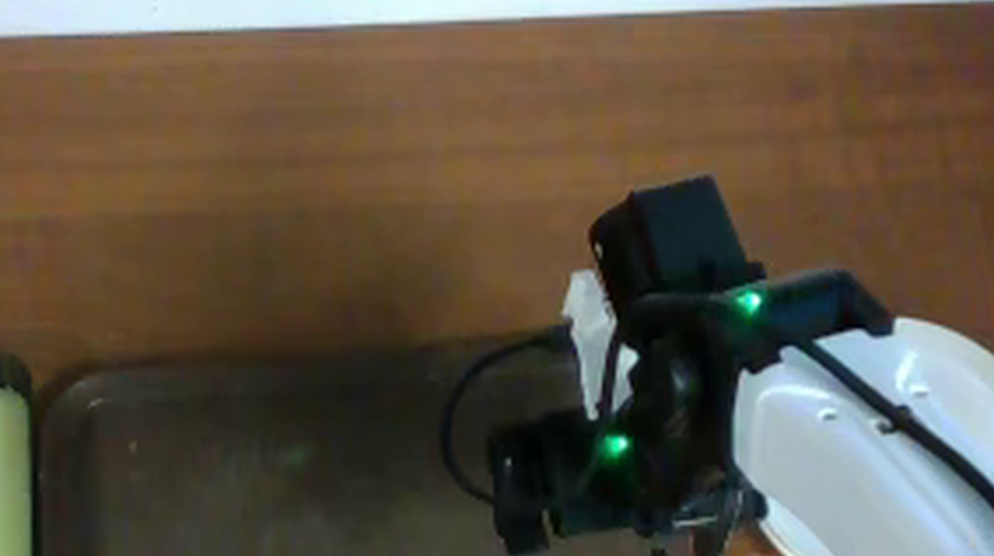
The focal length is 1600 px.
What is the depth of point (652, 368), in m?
0.657
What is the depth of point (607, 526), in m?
0.791
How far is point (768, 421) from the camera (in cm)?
60.2
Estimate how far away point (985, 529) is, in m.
0.519
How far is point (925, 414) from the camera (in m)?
0.572
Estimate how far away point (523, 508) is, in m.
0.808
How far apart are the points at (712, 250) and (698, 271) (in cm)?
1.2
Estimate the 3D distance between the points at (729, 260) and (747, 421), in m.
0.113
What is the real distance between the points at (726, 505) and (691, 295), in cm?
15.1
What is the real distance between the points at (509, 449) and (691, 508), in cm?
9.5
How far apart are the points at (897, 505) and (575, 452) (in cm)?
27.0
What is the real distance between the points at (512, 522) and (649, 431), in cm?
10.4
